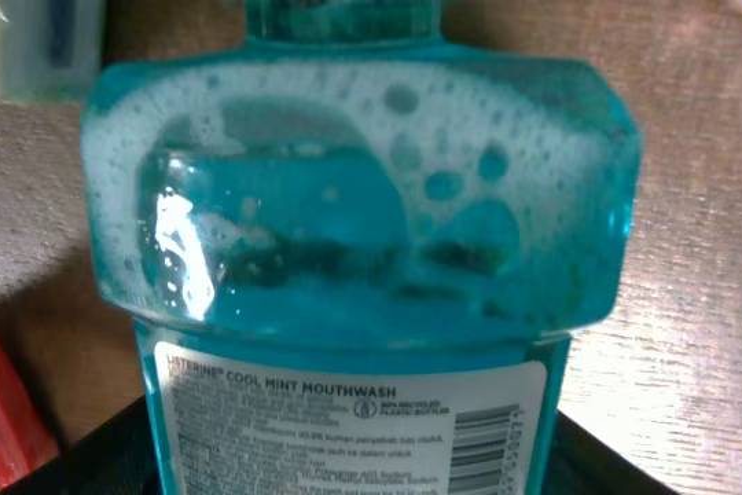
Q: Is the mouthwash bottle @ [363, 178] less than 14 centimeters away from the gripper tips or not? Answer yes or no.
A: Yes
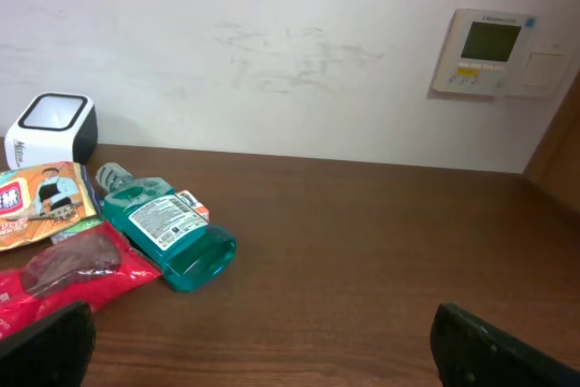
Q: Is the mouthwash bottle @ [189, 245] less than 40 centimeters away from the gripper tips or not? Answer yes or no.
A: Yes
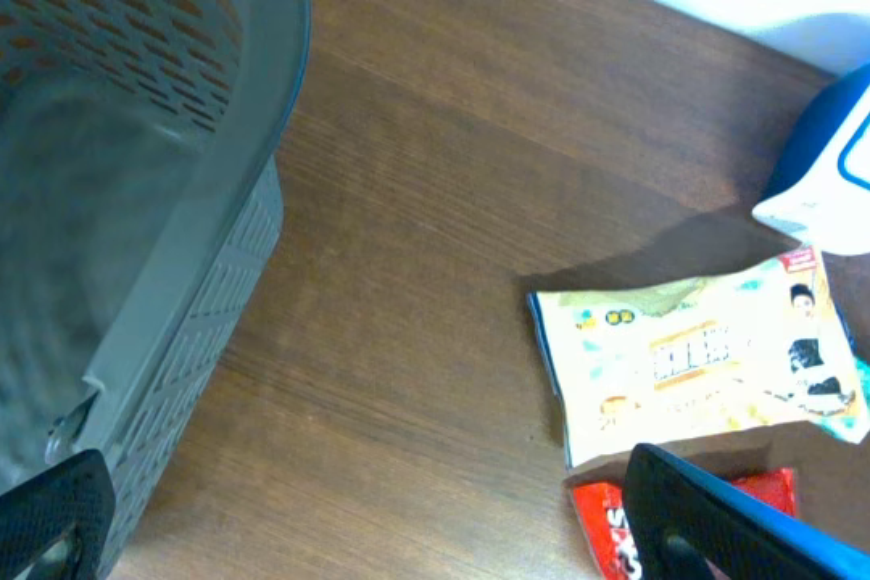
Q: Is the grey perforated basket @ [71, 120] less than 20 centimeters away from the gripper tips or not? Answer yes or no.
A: No
